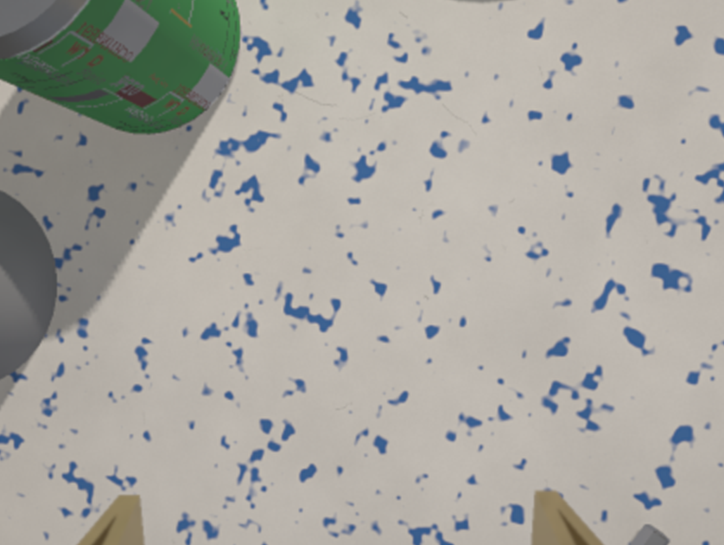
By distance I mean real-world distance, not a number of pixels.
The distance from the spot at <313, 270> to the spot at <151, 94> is 9 cm.
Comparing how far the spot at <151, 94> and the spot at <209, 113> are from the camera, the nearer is the spot at <151, 94>.
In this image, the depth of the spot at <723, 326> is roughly 28 cm.
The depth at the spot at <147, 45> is 25 cm.
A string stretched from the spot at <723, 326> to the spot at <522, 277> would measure 7 cm.
